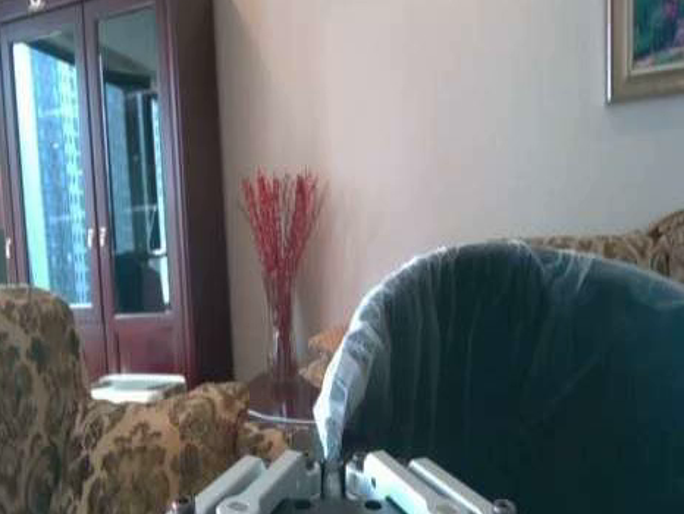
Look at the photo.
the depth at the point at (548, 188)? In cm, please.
215 cm
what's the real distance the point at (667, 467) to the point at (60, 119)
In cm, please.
260 cm
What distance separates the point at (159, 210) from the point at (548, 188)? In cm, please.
173 cm
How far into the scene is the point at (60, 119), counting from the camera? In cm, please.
225 cm
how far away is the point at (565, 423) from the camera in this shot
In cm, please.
25 cm
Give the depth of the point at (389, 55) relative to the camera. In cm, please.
228 cm
